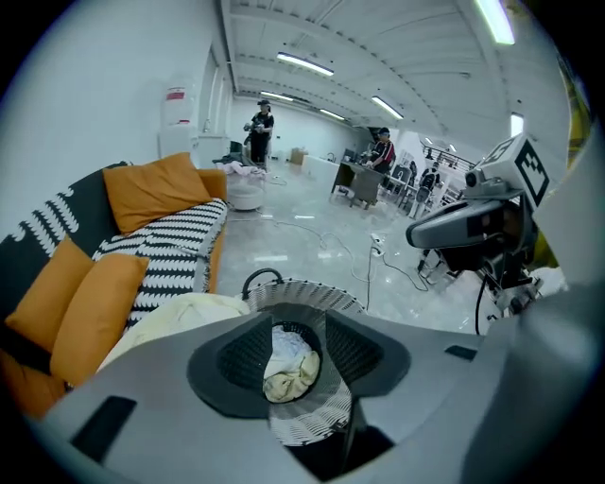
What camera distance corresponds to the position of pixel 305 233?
1406 millimetres

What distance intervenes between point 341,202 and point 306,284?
2.460m

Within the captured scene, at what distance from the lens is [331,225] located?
1694 mm

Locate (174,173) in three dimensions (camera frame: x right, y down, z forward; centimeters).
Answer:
(-62.4, -34.7, 54.0)

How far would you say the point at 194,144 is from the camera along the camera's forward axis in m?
0.942

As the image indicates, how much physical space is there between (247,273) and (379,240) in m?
1.449

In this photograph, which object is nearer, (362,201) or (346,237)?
(346,237)

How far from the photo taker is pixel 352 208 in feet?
8.000

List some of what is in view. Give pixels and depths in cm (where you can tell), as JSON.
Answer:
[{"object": "hall", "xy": [261, 124]}, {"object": "basket", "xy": [305, 291], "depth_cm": 43.6}]

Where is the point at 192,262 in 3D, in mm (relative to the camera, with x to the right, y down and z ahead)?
(-349, 66, 404)

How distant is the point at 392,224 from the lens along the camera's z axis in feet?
7.622

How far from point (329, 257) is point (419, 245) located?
1.096 metres

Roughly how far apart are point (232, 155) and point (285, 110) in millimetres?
5249

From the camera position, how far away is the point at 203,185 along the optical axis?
70.6 cm

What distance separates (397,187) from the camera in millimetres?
3906

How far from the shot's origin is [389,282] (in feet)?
3.624

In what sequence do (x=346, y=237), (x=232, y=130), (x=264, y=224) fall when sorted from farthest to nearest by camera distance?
(x=232, y=130)
(x=346, y=237)
(x=264, y=224)

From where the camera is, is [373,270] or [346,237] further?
[346,237]
